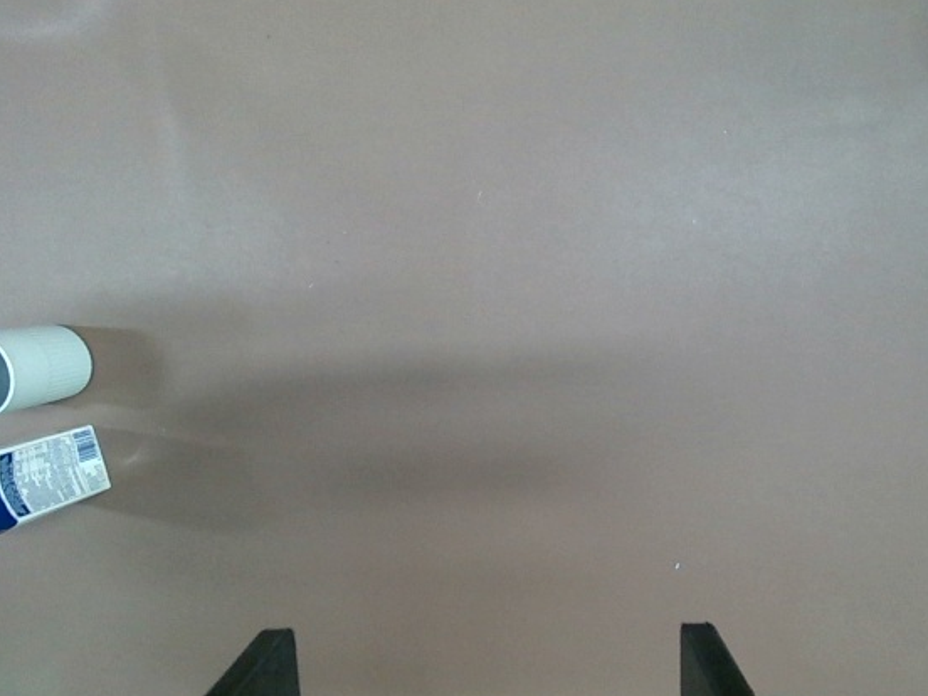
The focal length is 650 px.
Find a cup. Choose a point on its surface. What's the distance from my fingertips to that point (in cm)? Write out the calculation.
Where the fingertips would meet: at (492, 634), depth ≈ 16.4 cm
Cup: at (44, 365), depth ≈ 60.6 cm
Forward = object depth − fingertip depth = 60.6 − 16.4 = 44.2 cm
Right of the fingertips ≈ -45.1 cm
Down from the fingertips ≈ -9.0 cm
Distance = √(forward² + right² + down²) = √(44.2² + (-45.1)² + (-9.0)²) = 63.8 cm
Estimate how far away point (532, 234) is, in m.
0.59
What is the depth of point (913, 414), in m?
0.57
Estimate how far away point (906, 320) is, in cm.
55.9
